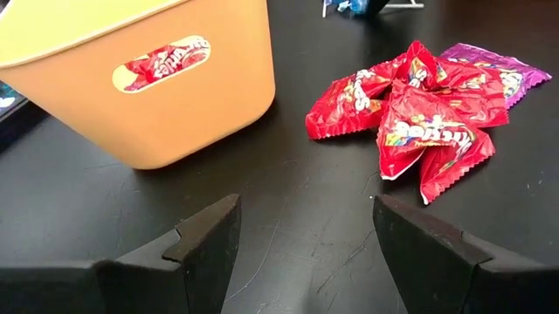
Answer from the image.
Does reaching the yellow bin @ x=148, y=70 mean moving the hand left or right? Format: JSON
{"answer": "left"}

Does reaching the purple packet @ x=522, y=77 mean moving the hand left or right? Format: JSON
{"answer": "right"}

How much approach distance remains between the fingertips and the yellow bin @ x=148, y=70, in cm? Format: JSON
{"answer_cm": 20.7}

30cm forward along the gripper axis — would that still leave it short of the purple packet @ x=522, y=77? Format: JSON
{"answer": false}

